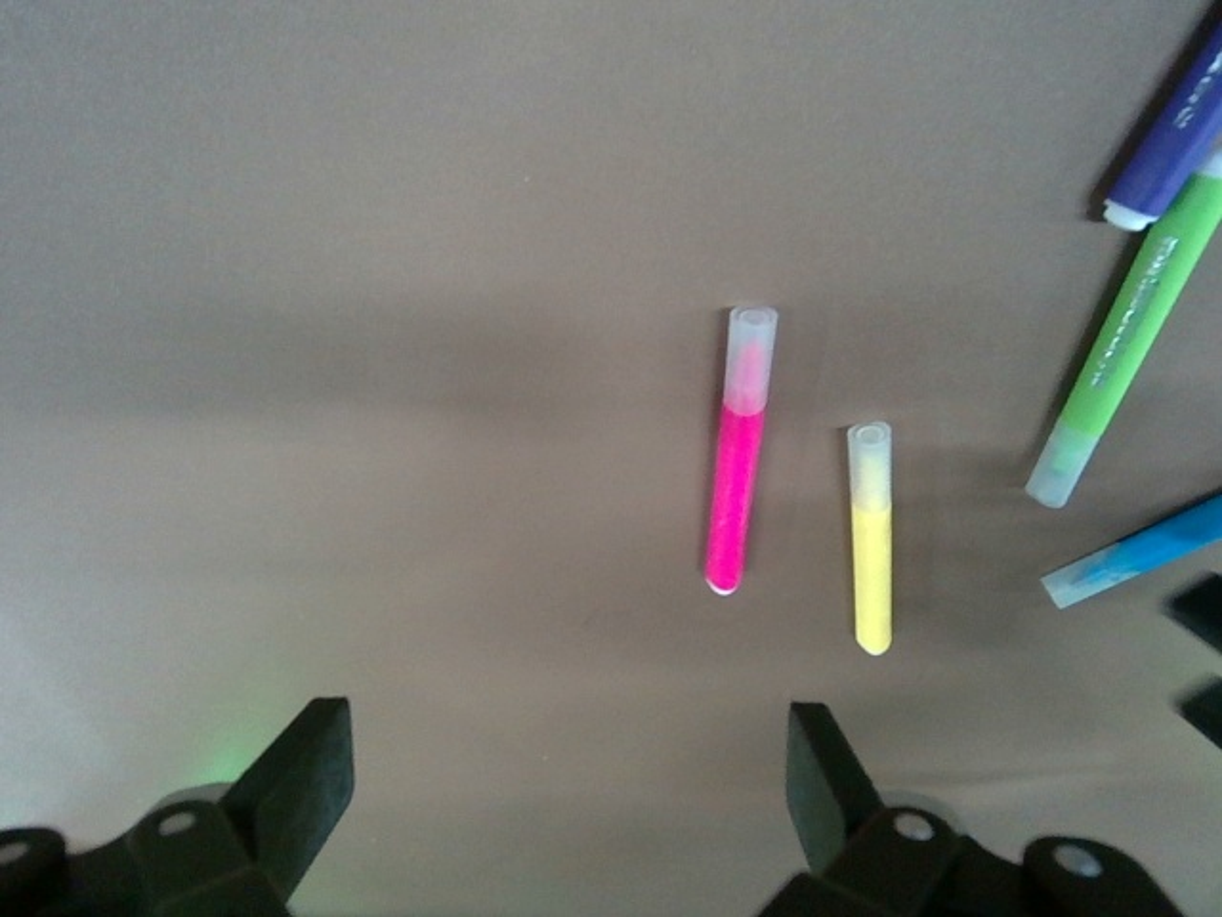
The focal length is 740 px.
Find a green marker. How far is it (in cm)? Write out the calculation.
Pixel: (1173, 247)
Edge pixels: (1107, 314), (1153, 339)
Size in pixels = sqrt((1153 - 1107)^2 + (339 - 314)^2) = 52 px
True size ≈ 1.6 cm
Distance from the camera = focal length * true size / size in pixels = 740 * 1.6 / 52 = 22.8 cm
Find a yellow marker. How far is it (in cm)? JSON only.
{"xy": [867, 438], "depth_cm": 27.9}
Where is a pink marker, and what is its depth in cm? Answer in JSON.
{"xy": [753, 323], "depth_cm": 24.4}
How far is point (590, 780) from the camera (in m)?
0.45
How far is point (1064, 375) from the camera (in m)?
0.27
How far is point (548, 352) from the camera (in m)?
0.26
